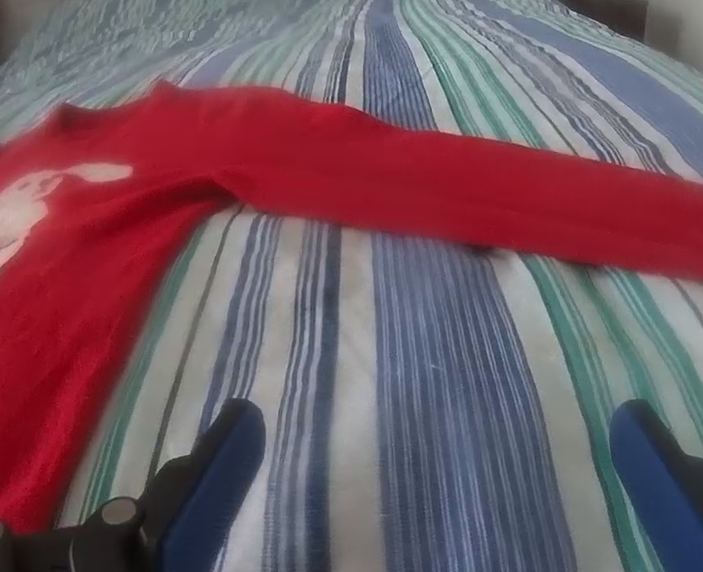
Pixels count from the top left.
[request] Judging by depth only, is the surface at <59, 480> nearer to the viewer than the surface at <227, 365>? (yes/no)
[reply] yes
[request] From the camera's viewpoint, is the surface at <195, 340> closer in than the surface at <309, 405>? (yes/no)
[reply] no
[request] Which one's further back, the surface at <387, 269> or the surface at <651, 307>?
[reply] the surface at <387, 269>
